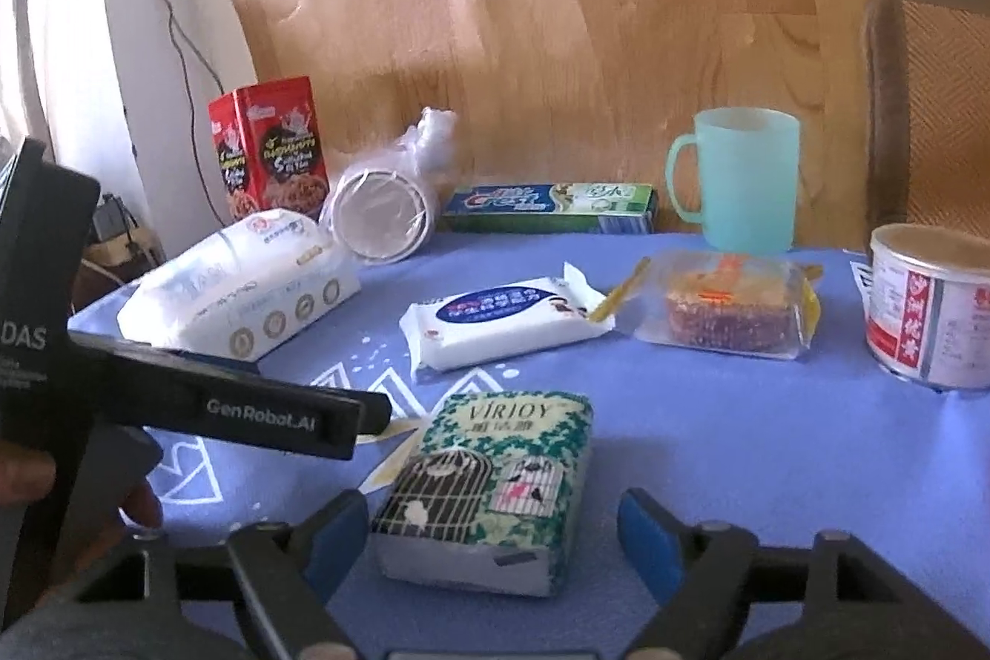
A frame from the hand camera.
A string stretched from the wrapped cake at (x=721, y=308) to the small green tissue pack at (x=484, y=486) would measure 144 mm.
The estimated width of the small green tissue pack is 58 mm.
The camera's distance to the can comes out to 170 mm.
